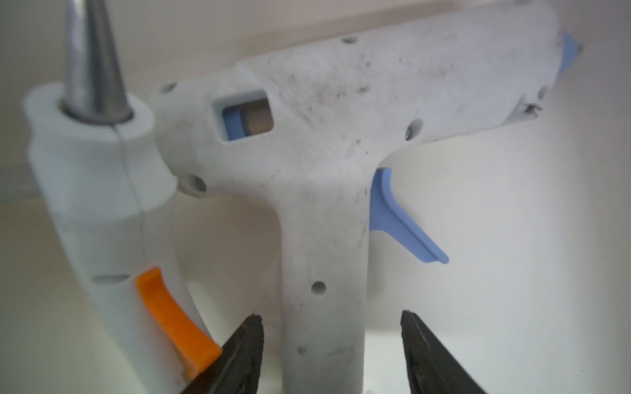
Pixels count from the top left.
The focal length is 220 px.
Please tell me the depth of the surface at (x=373, y=128) as seen from the camera.
Options: 3.1 cm | 6.8 cm | 1.4 cm | 0.7 cm
Answer: 6.8 cm
What's the distance to the storage box located at (x=478, y=273) from the camera position?
Options: 49.6 cm | 10.9 cm | 23.2 cm | 5.1 cm
Answer: 10.9 cm
Tell me the distance from the camera to the surface at (x=517, y=261).
Options: 10.7 cm | 7.4 cm
Answer: 10.7 cm
